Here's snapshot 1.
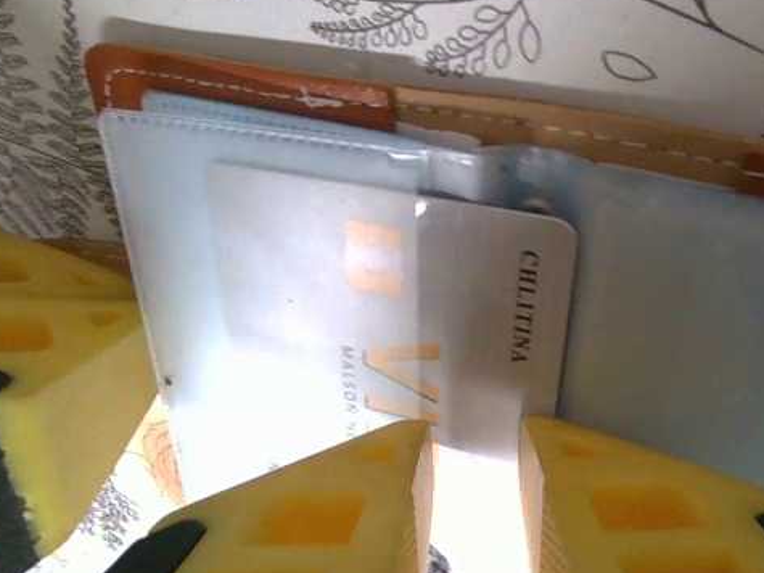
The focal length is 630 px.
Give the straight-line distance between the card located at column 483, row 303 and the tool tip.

Close to 0.9 inches.

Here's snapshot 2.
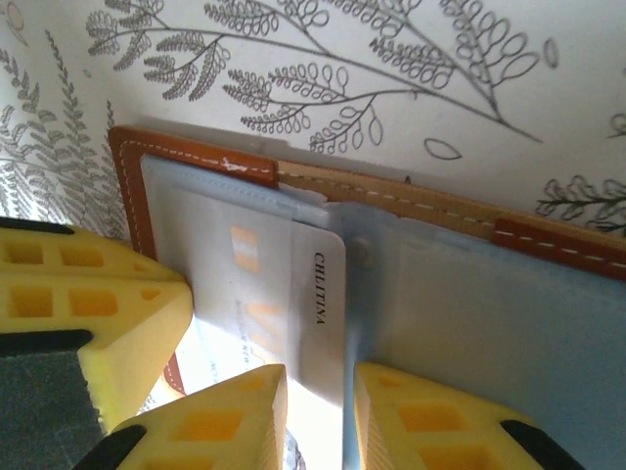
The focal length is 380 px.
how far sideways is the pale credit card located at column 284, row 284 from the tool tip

0.3 inches left, approximately.

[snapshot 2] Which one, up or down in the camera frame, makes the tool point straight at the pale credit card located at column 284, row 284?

In the picture, up.

